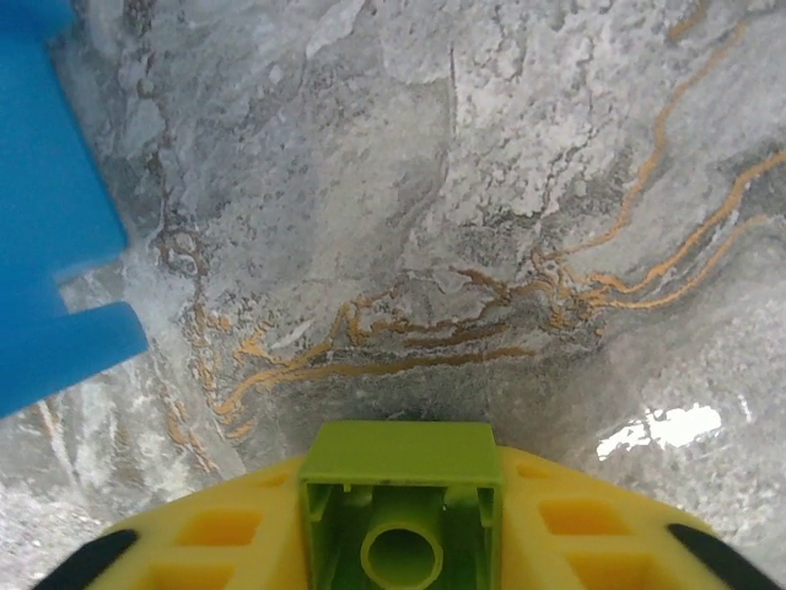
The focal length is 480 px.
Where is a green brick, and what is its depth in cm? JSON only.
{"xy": [402, 497], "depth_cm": 8.0}
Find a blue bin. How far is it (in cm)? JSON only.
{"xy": [62, 228], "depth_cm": 8.7}
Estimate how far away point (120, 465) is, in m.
0.108
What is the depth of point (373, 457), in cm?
7.9
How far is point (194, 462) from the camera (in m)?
0.105
